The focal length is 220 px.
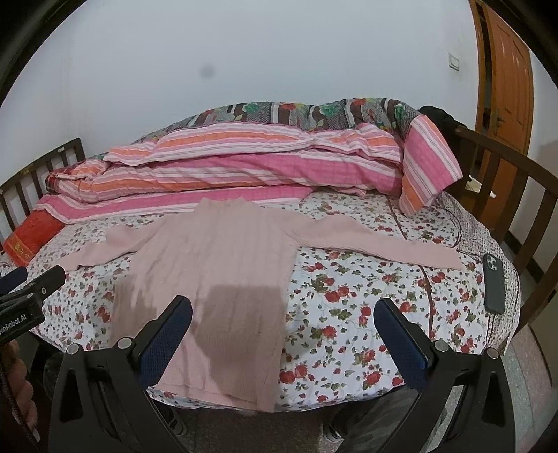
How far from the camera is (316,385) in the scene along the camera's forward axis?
24.9 centimetres

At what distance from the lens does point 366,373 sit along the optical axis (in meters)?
0.253

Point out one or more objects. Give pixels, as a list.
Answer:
- wooden rail (515, 189)
- dark phone (493, 282)

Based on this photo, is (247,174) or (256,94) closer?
(247,174)

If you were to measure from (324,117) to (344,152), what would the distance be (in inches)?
7.26

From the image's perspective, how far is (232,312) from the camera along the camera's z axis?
1.039 feet

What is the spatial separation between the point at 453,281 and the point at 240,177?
2.071 feet

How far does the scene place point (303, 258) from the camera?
415 mm

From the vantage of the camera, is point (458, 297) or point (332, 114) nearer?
point (458, 297)

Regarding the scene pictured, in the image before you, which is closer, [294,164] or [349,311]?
[349,311]

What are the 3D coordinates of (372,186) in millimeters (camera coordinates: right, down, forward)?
(295, -169, 652)

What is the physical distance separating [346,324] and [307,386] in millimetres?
112

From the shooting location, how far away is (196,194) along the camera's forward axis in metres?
0.651

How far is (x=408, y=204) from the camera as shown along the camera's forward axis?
0.541 meters

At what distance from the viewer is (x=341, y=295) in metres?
0.331

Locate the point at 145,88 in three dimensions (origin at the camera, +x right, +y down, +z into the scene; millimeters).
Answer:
(-637, -690, 661)

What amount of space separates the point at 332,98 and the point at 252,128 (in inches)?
13.71

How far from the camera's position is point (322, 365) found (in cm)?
26.7
